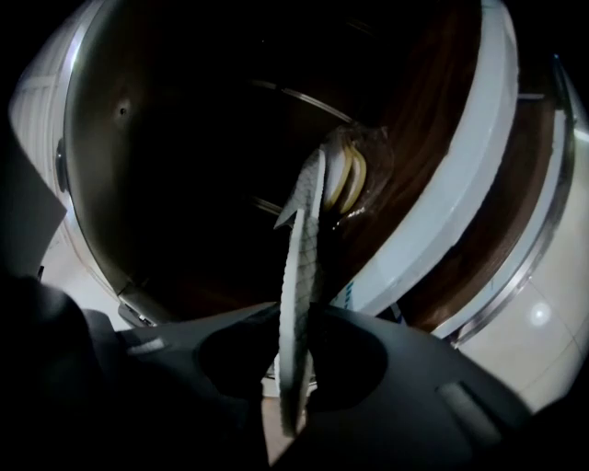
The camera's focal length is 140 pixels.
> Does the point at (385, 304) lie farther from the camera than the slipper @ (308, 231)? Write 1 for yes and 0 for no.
0
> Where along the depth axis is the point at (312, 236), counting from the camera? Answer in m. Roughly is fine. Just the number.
0.11
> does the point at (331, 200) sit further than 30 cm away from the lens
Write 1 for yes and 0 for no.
0
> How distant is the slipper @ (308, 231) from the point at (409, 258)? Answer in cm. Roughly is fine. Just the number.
7
